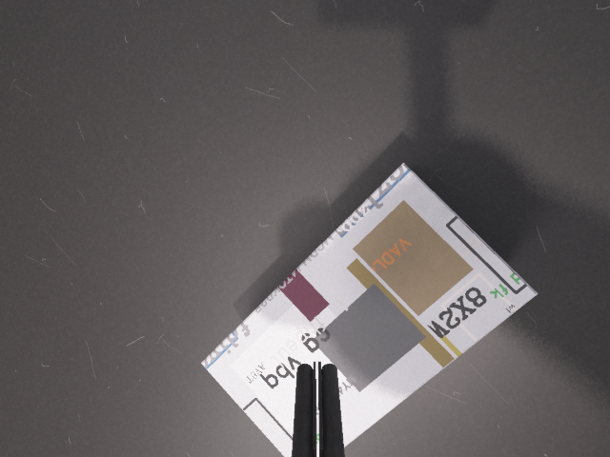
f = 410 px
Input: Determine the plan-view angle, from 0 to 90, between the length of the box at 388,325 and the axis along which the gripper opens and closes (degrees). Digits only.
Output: 45
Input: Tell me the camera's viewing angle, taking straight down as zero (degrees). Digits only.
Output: 15
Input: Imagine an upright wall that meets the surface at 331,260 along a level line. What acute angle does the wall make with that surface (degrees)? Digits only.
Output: 90
